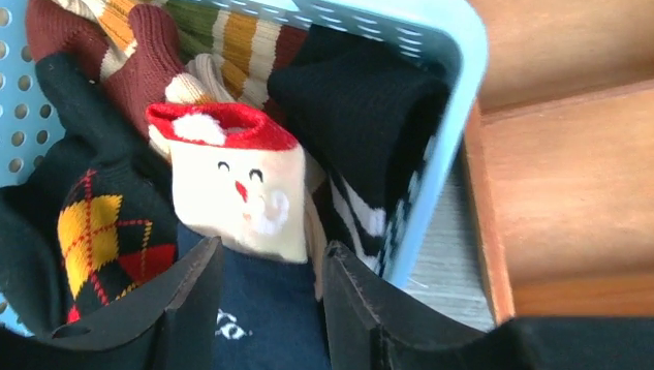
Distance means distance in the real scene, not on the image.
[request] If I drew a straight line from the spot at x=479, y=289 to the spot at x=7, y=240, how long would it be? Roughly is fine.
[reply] 0.23 meters.
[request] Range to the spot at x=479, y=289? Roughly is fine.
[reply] 0.23 meters.
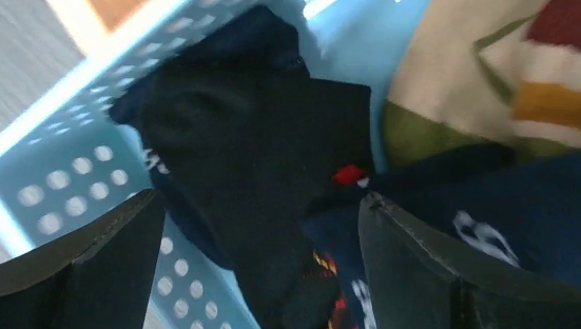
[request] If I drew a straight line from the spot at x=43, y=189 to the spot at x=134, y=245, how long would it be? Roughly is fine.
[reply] 0.11 meters.
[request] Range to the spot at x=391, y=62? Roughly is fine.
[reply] 0.19 meters.
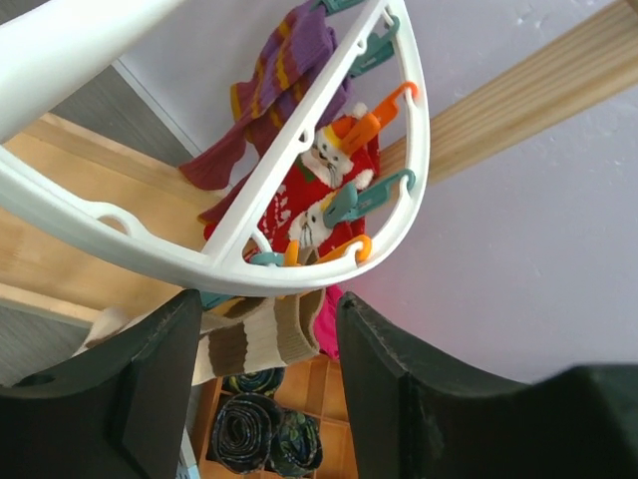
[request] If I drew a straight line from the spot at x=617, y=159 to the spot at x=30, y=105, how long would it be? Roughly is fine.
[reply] 0.47 meters.
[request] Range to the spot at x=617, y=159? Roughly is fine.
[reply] 0.42 meters.
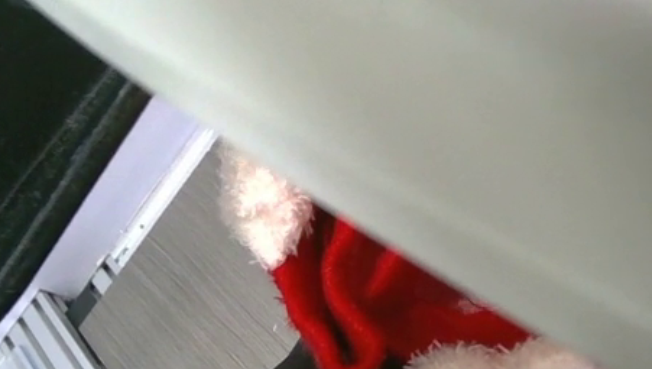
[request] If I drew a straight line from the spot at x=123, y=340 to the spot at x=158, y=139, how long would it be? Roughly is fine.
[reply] 0.24 meters.
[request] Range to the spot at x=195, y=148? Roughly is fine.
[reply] 0.75 meters.
